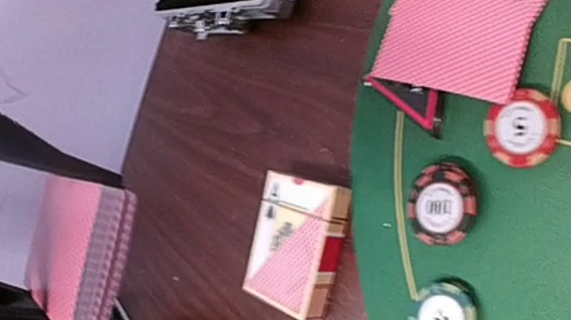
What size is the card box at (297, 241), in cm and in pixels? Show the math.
True span ≈ 9.0 cm
Edge pixels: (283, 311), (311, 180)
Apparent span = √((311 − 283)² + (311 − 180)²) = 134 px
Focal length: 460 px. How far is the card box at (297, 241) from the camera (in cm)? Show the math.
Distance from the camera = focal length × true span ÷ apparent span = 460 × 9.0 ÷ 134 = 30.9 cm
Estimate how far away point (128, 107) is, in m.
0.615
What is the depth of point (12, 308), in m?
0.185
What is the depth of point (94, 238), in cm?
16.8
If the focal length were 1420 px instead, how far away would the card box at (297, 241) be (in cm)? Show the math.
Distance from the camera = focal length × true span ÷ apparent span = 1420 × 9.0 ÷ 134 = 95.4 cm
